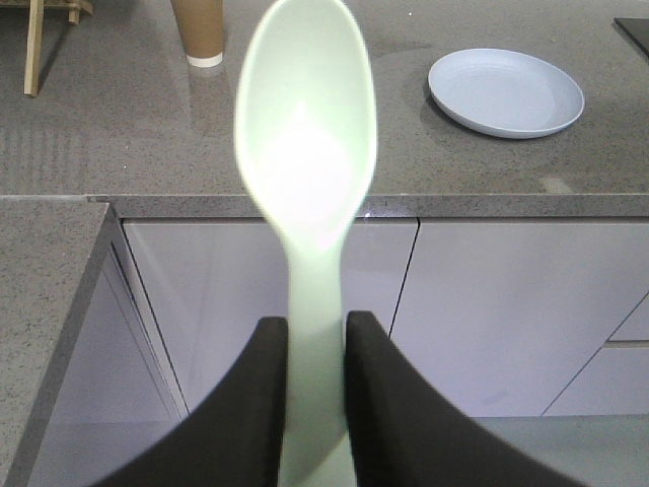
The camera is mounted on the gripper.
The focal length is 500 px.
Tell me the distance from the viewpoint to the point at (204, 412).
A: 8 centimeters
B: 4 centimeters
A
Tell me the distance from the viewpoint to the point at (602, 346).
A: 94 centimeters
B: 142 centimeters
A
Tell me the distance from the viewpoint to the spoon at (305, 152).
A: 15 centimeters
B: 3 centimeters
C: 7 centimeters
A
